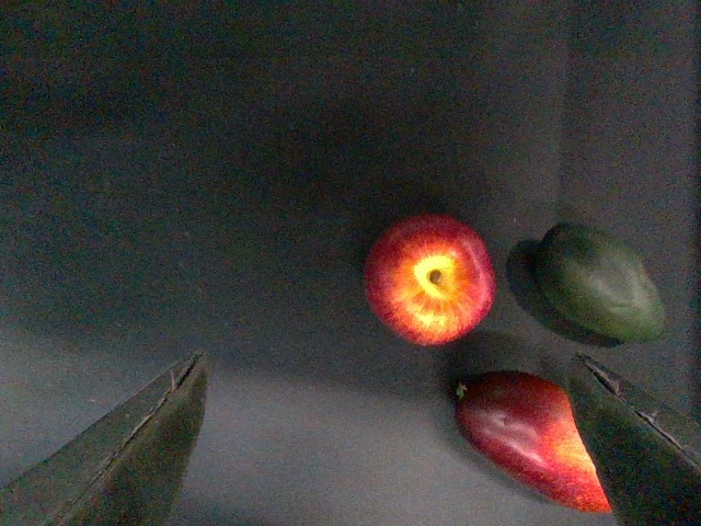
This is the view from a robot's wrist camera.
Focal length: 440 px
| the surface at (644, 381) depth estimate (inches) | 12.0 |
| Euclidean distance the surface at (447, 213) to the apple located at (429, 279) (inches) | 3.3 |
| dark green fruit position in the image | (599, 281) |
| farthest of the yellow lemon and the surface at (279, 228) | not in view |
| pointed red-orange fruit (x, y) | (526, 437) |
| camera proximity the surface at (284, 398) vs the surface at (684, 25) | surface at (284, 398) |
